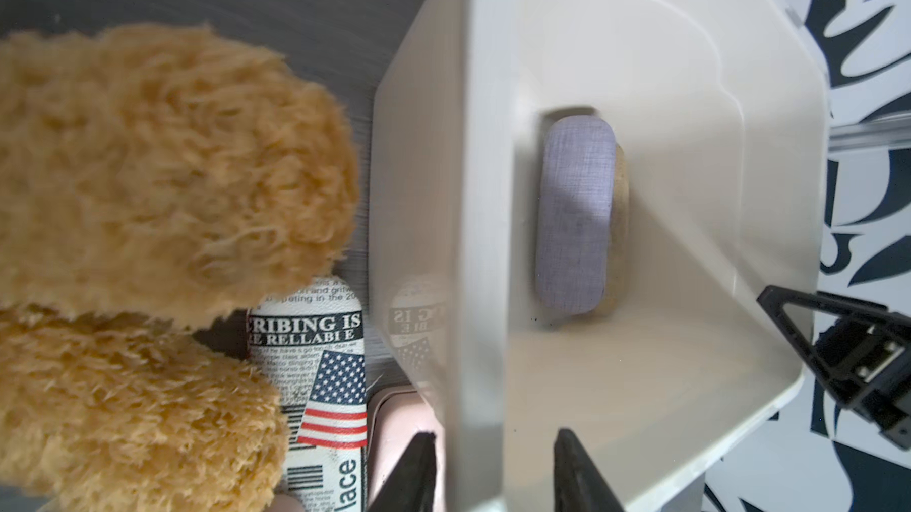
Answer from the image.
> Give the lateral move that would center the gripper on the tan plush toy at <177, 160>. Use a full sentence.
The TCP must translate sideways to align with the tan plush toy at <177, 160>, by 63 mm to the left.
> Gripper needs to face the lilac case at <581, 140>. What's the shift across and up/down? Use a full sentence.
For a straight-on approach to the lilac case at <581, 140>, shift the end effector 77 mm to the right and 45 mm up.
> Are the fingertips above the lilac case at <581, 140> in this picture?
Nope.
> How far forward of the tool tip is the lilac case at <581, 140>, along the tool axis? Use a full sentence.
Looking down the gripper's axis, the fingertips are behind the lilac case at <581, 140> by 227 mm.
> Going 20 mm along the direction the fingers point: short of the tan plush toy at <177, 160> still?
Nope.
